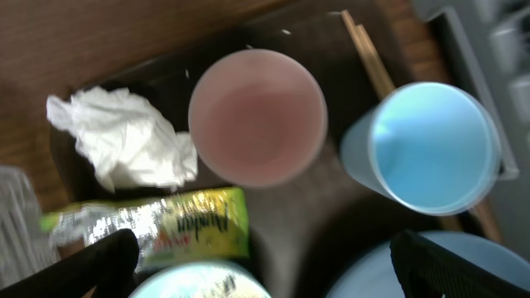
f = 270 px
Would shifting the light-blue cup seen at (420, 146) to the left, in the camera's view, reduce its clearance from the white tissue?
yes
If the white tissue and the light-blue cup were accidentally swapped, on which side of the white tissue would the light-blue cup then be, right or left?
left
